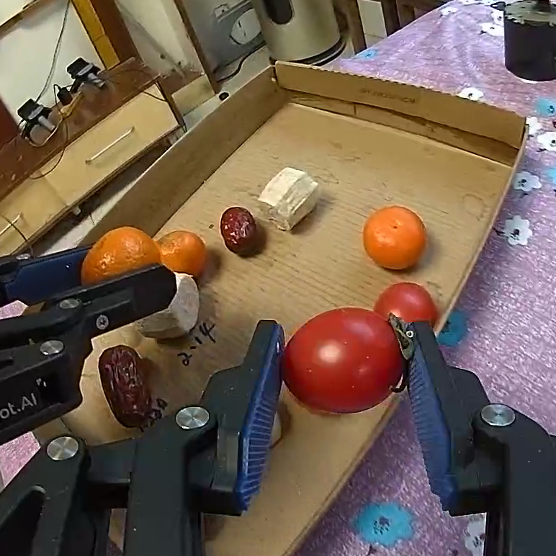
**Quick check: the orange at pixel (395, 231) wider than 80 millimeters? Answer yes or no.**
No

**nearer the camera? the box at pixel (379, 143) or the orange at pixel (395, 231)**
The orange

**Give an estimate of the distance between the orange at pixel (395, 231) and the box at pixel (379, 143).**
10.2 centimeters

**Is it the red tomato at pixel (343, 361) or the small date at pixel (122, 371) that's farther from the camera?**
The small date

